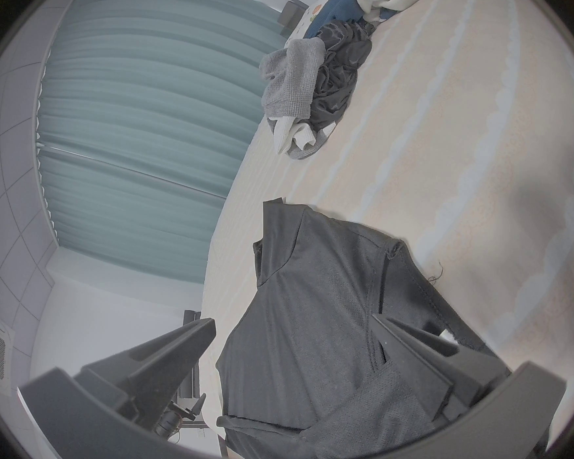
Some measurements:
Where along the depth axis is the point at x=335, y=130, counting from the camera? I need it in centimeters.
About 24.3 cm
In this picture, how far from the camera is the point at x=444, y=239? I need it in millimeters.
About 91 mm
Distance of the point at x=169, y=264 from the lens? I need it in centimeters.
About 206.0 cm
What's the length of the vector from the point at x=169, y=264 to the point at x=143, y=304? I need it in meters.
About 0.703 m
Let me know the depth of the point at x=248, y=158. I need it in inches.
About 37.1 in
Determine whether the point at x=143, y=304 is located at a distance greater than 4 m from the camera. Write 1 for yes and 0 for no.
0
